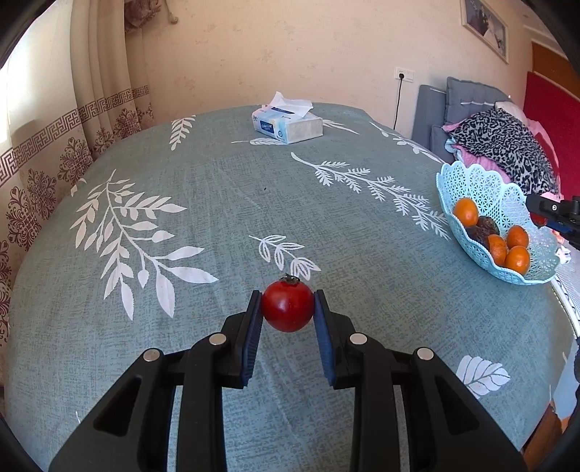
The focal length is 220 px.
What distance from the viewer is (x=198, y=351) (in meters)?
0.07

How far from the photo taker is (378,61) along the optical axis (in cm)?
95.3

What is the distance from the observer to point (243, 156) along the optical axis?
0.34 metres

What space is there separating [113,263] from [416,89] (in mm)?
1793

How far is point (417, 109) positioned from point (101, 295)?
5.987 feet

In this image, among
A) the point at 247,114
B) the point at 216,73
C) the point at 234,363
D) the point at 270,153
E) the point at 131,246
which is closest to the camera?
the point at 234,363

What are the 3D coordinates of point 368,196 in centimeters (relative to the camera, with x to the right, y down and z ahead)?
(10.3, -5.5, 26.8)

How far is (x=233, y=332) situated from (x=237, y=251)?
0.13 m

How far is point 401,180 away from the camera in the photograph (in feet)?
1.00

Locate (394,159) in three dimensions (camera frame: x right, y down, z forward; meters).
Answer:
(0.191, -0.143, 0.350)

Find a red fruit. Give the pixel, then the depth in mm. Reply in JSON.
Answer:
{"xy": [287, 308], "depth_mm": 107}

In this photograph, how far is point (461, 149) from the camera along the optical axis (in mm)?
1020

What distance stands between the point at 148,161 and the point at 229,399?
16.77 inches

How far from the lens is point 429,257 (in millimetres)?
197

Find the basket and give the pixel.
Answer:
(482, 188)

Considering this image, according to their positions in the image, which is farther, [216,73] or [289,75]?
[289,75]

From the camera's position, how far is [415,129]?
1.30 m

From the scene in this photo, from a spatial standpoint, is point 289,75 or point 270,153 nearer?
point 270,153

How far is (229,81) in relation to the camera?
0.89 m
